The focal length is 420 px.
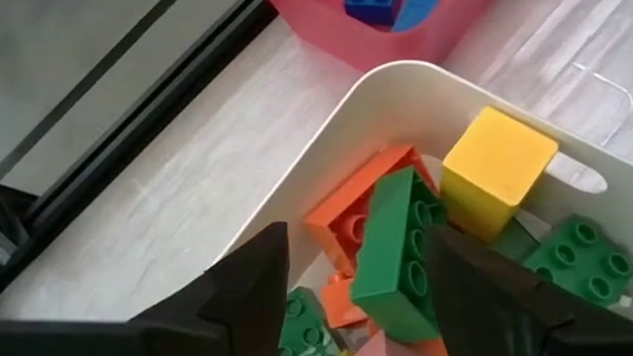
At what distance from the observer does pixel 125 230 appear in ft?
0.931

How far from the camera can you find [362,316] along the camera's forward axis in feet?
0.611

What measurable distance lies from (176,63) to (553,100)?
9.61 inches

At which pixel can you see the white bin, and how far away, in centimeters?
(328, 149), 18.2 centimeters

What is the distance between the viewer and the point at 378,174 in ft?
0.650

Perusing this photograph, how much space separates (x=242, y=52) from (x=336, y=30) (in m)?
0.100

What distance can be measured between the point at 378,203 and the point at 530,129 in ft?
0.213

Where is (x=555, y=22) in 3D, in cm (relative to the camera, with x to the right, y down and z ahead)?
(14.1, -9.2, 24.7)

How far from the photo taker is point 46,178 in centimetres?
146.3

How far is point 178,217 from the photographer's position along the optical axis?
27.5 centimetres

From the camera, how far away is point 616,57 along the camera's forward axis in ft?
0.757

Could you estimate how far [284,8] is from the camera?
255mm

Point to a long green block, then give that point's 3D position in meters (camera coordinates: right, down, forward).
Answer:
[395,252], at (0.028, 0.027, 0.152)

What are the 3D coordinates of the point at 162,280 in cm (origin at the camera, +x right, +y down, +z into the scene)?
(-9.8, 6.6, 26.3)

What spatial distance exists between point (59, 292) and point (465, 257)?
29.5 cm

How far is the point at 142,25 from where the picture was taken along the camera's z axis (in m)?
1.580

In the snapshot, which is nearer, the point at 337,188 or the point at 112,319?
the point at 337,188

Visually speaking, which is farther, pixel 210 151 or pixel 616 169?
pixel 210 151
